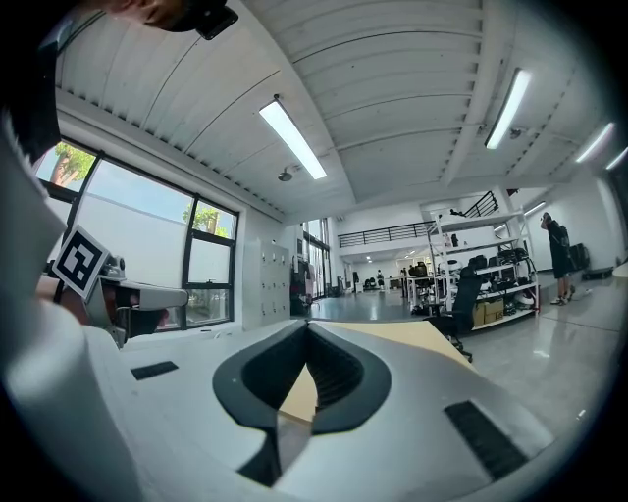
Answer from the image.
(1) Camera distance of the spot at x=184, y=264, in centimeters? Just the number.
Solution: 173.6
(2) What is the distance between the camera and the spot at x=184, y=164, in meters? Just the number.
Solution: 1.470
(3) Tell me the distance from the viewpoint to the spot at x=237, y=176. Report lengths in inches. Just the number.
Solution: 83.1
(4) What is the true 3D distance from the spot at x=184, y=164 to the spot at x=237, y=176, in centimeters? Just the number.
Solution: 82.4
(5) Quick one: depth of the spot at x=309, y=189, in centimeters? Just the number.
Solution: 260.6
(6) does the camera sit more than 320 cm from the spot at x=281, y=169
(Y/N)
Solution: N
